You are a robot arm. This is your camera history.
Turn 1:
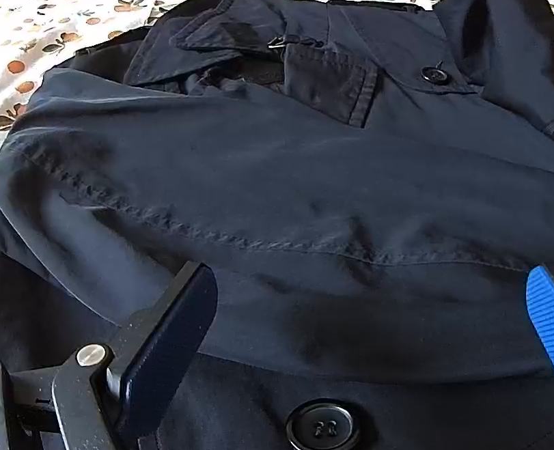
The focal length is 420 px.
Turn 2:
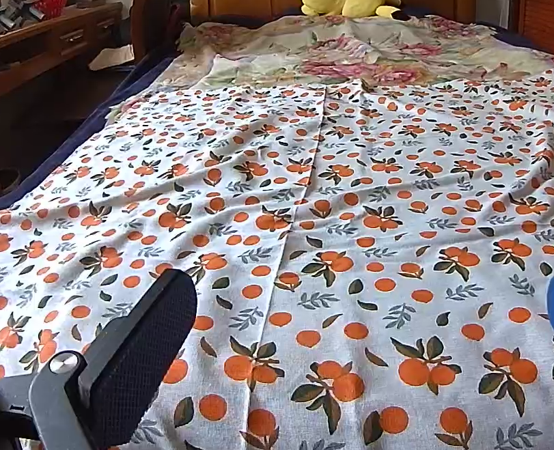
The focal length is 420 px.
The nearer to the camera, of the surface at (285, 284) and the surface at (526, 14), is the surface at (285, 284).
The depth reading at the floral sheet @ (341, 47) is 129cm.
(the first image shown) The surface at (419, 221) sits 19cm from the camera.
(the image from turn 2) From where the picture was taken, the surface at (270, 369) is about 32cm away.
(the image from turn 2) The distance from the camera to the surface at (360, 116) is 79cm.
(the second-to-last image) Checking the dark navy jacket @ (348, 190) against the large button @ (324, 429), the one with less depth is the large button.
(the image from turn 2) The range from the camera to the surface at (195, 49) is 139cm.
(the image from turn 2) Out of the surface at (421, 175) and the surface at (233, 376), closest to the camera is the surface at (233, 376).
